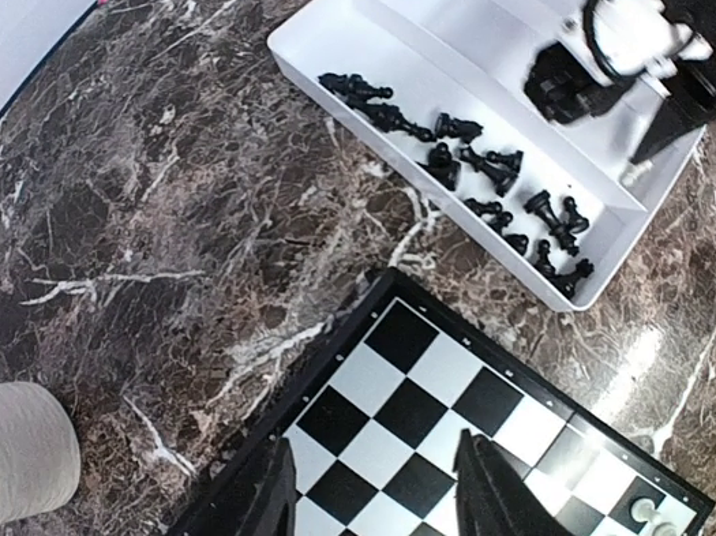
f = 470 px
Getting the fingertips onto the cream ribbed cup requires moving 221 millimetres to the left, 125 millimetres down and 66 millimetres forward.
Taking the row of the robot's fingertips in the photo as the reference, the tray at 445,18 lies above it.
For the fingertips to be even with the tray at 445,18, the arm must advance 299 millimetres.
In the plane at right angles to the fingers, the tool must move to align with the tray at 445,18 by 56 millimetres to the right and 85 millimetres up.
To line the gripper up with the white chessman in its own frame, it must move 168 millimetres down.
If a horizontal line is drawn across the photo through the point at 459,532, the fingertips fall above it.
